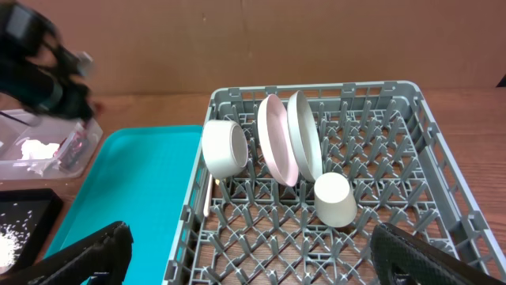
Q: From fingertips to the small white cup @ [224, 138], what's the distance? [m] Reply in plain English.
A: Approximately 0.36 m.
